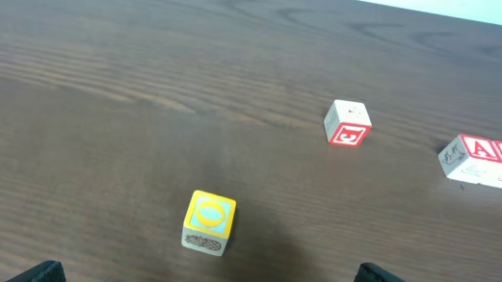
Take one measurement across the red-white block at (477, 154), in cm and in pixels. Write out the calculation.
Physical size: about 4.3 cm
Edges: (473, 183), (480, 137)
Apparent size = sqrt((480 - 473)^2 + (183 - 137)^2) = 47 px
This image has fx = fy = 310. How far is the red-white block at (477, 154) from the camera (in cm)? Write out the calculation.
Distance from the camera = focal length * physical size / apparent size = 310 * 4.3 / 47 = 28.4 cm
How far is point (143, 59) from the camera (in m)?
0.355
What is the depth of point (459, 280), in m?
0.229
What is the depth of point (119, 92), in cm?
31.4
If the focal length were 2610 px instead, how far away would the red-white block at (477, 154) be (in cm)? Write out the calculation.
Distance from the camera = focal length * physical size / apparent size = 2610 * 4.3 / 47 = 238.8 cm
